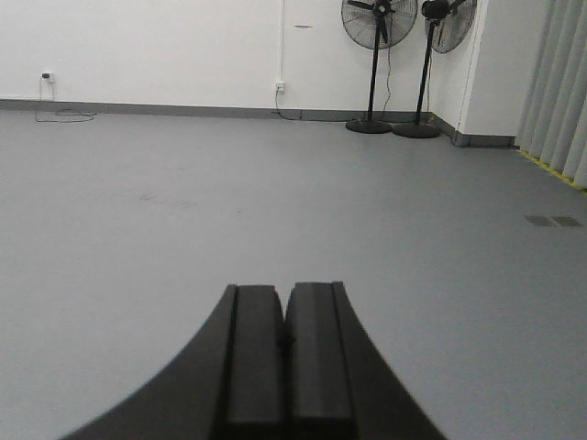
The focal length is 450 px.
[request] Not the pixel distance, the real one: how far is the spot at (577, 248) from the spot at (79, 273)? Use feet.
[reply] 6.8
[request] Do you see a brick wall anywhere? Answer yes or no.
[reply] no
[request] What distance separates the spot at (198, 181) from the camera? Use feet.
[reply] 8.6
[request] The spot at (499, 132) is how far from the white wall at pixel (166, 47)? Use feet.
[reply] 8.9
